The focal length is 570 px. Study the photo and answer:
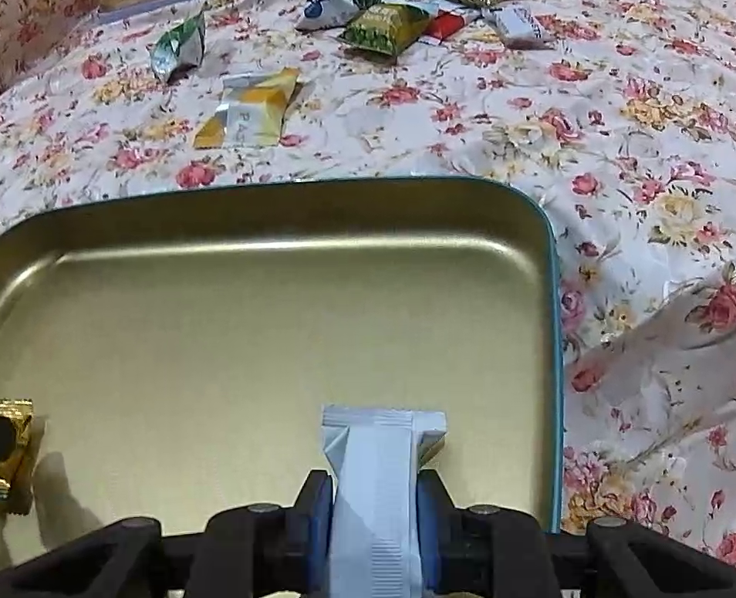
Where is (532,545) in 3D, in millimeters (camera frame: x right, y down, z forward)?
(25, 37, 80)

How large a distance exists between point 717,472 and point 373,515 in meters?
0.225

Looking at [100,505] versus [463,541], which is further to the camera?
[100,505]

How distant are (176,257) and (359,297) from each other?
0.347ft

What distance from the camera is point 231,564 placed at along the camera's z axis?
0.240ft

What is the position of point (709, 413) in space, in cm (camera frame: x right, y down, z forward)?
(16.7, 5.3, 24.2)

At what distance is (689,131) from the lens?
28.5 centimetres

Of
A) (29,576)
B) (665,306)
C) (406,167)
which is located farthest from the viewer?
(406,167)

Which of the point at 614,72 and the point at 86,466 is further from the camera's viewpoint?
the point at 614,72

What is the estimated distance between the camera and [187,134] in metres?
0.334

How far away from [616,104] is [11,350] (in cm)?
36.8

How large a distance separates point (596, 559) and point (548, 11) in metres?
0.437

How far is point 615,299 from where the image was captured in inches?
9.08

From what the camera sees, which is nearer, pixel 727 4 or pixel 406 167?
pixel 406 167

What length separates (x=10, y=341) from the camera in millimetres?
273

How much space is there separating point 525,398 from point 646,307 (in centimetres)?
7.5

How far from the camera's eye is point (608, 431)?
250 mm

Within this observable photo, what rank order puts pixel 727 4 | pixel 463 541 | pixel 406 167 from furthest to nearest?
pixel 727 4 → pixel 406 167 → pixel 463 541

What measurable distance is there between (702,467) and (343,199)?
0.729 feet

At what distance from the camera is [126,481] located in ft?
0.672

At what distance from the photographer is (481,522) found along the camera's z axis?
9.2 centimetres

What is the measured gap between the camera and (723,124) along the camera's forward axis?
0.284m

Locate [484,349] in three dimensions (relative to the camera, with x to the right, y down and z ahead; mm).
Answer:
(44, 19, 215)
